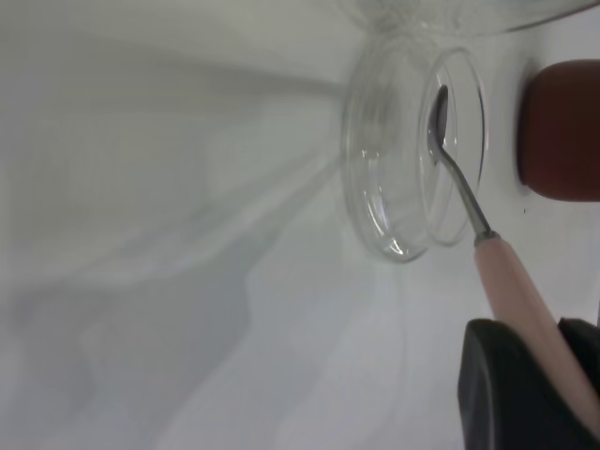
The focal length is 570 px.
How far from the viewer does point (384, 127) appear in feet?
0.749

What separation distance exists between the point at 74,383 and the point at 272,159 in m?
0.083

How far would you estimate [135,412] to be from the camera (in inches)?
5.45

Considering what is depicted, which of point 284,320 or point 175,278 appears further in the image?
point 284,320

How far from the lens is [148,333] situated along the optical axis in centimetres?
13.9

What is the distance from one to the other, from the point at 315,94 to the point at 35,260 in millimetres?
106

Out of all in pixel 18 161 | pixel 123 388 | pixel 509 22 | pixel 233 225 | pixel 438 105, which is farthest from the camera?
pixel 509 22

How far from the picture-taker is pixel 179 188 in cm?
14.3

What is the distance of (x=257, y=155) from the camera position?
0.167 metres

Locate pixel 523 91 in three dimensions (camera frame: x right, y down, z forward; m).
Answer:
(0.144, -0.093, 0.384)

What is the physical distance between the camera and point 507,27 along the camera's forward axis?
0.344 m

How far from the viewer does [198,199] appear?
14.9cm

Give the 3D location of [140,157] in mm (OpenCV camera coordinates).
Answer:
(-38, -17, 132)

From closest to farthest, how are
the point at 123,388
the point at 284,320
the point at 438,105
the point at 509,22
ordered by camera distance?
the point at 123,388 → the point at 284,320 → the point at 438,105 → the point at 509,22

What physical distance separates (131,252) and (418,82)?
16.2 centimetres

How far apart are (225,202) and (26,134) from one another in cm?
5.8

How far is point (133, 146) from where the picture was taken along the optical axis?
0.131 m

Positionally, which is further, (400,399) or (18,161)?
(400,399)

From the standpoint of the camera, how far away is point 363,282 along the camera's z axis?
9.01 inches

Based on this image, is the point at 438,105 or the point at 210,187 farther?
the point at 438,105

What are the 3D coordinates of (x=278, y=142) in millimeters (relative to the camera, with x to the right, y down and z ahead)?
(-8, -27, 175)

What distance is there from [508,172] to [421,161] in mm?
135

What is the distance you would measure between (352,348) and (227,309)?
8.1 cm
